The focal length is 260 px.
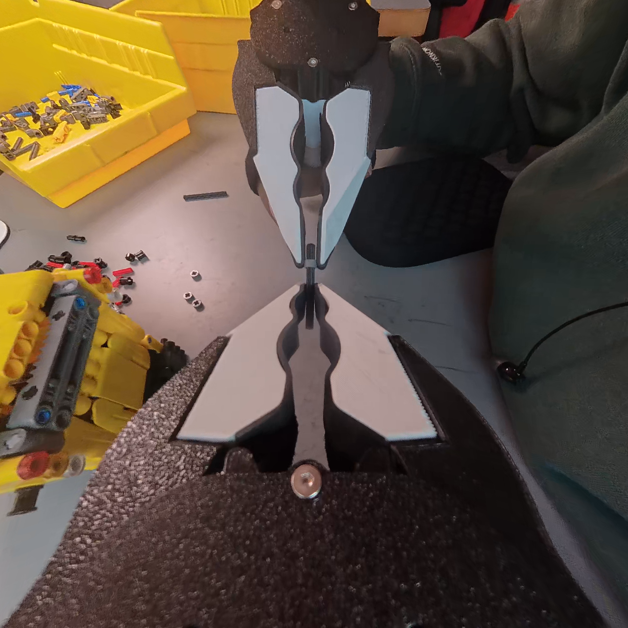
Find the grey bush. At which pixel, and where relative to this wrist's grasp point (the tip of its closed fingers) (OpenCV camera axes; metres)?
(310,264), offset (-0.002, -0.013, -0.008)

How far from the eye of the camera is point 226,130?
0.367 meters

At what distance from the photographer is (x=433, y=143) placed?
0.905 feet

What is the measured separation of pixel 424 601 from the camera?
38 mm

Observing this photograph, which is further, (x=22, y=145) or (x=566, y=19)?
(x=22, y=145)

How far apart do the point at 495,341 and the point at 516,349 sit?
0.055 feet

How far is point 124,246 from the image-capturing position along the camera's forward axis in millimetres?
260

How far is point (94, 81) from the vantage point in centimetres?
39.3

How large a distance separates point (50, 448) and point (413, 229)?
26.5 centimetres

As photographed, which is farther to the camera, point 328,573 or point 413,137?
point 413,137

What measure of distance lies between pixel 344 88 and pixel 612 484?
0.812ft

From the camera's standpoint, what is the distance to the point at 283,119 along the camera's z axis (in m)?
0.146

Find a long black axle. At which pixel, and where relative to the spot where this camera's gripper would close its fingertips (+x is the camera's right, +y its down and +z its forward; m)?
(205, 196), offset (-0.120, -0.116, 0.141)

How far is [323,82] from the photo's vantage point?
0.507 feet

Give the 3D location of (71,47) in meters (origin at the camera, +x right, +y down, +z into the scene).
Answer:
(-0.344, -0.378, 0.373)

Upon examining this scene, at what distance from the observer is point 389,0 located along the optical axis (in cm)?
45.7

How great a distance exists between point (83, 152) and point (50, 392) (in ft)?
0.931

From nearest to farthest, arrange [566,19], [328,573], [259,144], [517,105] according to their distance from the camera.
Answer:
[328,573]
[259,144]
[566,19]
[517,105]

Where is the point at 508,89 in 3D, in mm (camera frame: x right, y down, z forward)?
(181, -209, 245)
